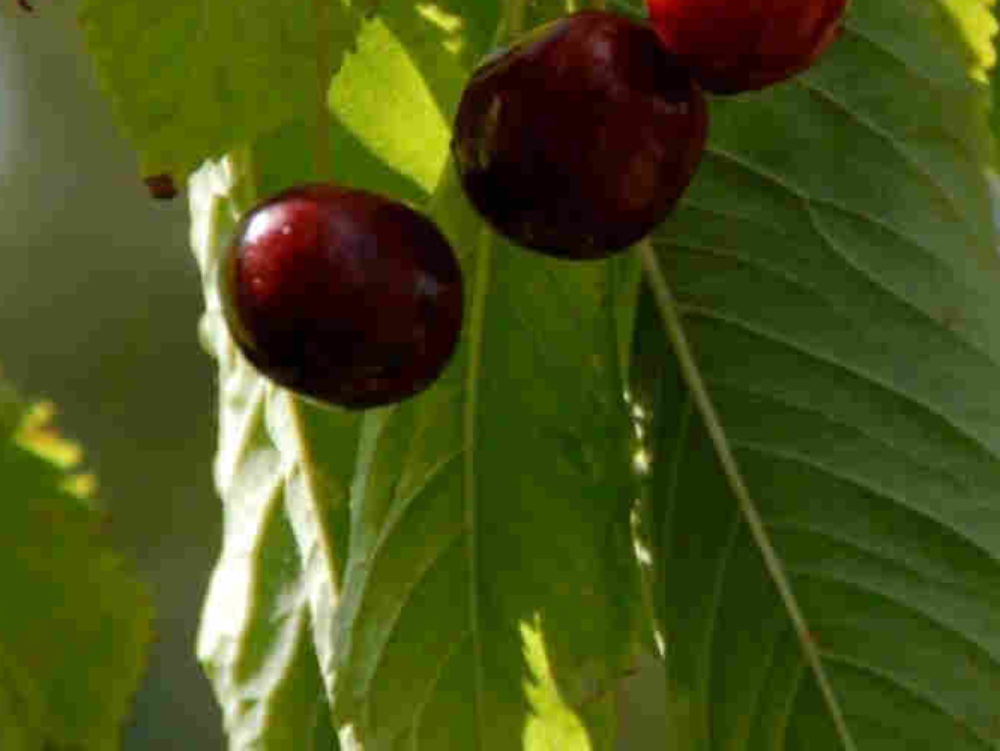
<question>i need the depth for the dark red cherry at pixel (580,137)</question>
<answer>28.2 cm</answer>
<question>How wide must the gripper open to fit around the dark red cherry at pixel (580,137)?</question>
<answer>1.8 cm</answer>
